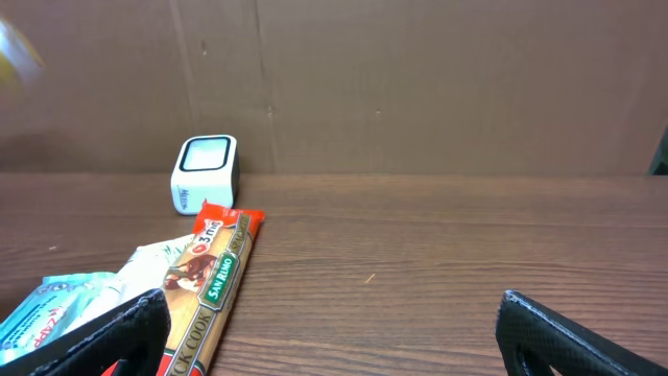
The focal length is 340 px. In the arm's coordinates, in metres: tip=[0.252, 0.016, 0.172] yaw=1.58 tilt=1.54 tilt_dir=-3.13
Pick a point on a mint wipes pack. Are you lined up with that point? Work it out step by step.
Mint wipes pack: at (36, 324)
Where the gripper would land if it went straight down: below the picture
Error right in the picture ≈ -0.263 m
Error up in the picture ≈ 0.136 m
Picture right, in the arm's axes = (cos(yaw), sin(yaw)) = (cos(1.58), sin(1.58)) = (-0.009, 1.000)
Picture up, in the arm's axes = (-sin(yaw), cos(yaw)) = (-1.000, -0.009)
Move = error right × picture right + error up × picture up = -0.263 × (-0.009, 1.000) + 0.136 × (-1.000, -0.009) = (-0.134, -0.264) m
Goal = tip + move = (0.252, 0.016) + (-0.134, -0.264) = (0.118, -0.248) m
Distance to move = √((-0.134)² + (-0.264)²) = 0.296 m
Lined up (within 0.02 m)? 0.296 ≥ 0.02, so no
